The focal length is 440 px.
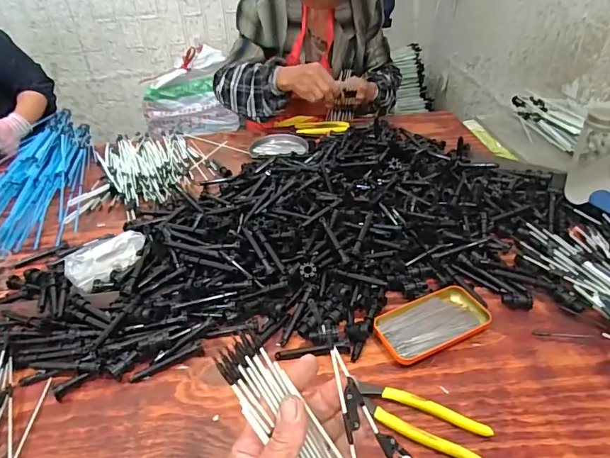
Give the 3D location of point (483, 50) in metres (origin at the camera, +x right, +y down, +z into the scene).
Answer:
(0.553, -0.552, 1.355)

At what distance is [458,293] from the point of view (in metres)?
0.611

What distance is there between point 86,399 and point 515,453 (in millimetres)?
487

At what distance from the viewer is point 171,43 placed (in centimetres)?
162.4

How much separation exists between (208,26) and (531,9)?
1.066 meters

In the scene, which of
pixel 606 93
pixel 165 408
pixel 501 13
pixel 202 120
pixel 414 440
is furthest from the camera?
pixel 202 120

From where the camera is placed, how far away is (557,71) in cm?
106.5

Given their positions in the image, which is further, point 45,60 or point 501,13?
point 45,60

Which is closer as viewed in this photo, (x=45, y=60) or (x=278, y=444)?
(x=278, y=444)

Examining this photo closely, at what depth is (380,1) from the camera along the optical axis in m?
1.192

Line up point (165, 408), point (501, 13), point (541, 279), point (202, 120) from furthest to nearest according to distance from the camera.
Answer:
point (202, 120) > point (501, 13) > point (541, 279) > point (165, 408)

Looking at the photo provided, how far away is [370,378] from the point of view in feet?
1.734

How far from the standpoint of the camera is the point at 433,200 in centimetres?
74.7

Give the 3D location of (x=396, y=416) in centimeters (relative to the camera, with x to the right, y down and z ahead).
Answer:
(10.1, 20.7, 48.4)

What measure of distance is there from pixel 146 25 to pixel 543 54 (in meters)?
1.300

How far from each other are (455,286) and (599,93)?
2.133 ft

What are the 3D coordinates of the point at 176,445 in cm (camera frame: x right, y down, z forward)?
(-14.1, 23.6, 47.7)

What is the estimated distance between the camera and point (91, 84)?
1657 mm

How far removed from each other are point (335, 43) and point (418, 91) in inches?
24.57

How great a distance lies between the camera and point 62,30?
1.547 metres

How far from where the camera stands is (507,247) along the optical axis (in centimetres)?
68.2

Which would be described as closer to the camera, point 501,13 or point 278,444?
point 278,444

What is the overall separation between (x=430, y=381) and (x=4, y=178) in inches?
33.10
